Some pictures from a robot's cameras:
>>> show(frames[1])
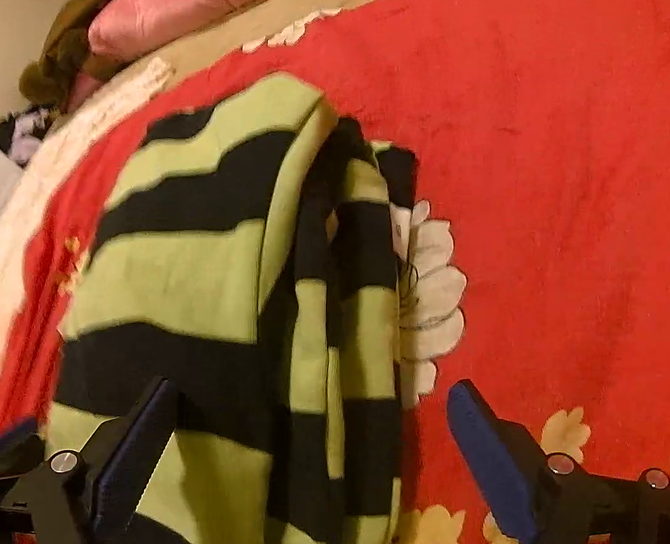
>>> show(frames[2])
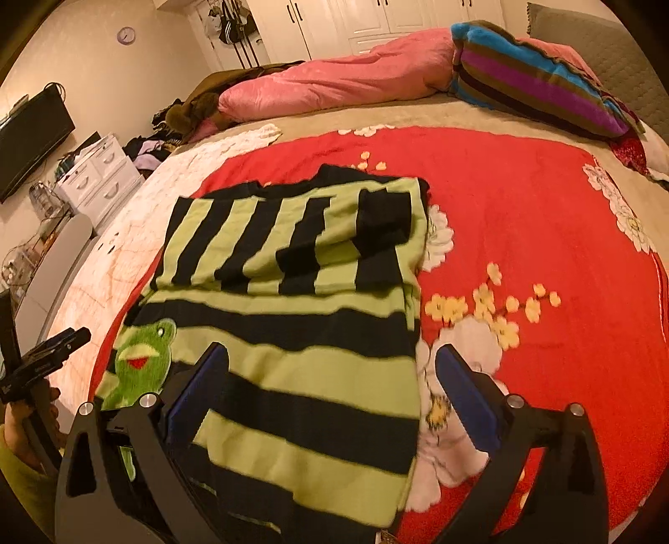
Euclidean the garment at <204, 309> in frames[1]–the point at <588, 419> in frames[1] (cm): 14.0
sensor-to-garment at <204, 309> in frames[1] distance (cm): 12.7
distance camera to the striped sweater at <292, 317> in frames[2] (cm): 24.9
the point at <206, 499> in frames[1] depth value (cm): 10.2
